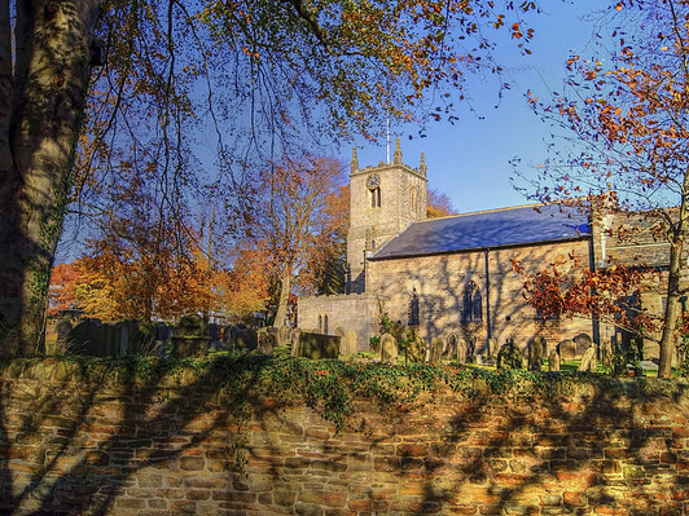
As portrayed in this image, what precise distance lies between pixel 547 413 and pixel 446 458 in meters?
1.09

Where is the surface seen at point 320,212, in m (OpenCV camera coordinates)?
(-1.99, -3.79, 47.09)

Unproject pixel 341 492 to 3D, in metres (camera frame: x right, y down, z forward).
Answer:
(-0.03, 2.31, 5.56)

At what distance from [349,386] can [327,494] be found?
1077 mm

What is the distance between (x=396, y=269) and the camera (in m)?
38.0

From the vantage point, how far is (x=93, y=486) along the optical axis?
19.6ft

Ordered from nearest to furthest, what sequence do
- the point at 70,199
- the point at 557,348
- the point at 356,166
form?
the point at 70,199, the point at 557,348, the point at 356,166

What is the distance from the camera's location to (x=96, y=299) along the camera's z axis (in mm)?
25737

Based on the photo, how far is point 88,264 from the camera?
638 inches

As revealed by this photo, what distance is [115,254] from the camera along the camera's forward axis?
37.6 feet

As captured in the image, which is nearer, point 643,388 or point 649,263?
point 643,388

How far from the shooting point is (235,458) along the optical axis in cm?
579

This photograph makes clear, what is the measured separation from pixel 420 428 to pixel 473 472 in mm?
652

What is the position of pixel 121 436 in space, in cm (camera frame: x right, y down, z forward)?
(-236, 189, 601)

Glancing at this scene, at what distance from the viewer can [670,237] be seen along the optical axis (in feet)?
31.7

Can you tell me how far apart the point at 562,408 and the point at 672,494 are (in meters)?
1.33

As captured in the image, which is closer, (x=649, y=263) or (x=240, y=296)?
(x=649, y=263)

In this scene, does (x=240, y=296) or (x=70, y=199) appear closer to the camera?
(x=70, y=199)

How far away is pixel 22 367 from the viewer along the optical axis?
20.6 feet

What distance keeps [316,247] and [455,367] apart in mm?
37300

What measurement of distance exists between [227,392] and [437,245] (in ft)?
107

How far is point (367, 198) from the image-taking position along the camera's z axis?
46.7 m

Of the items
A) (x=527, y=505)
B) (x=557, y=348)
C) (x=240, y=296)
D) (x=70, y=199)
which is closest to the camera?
(x=527, y=505)
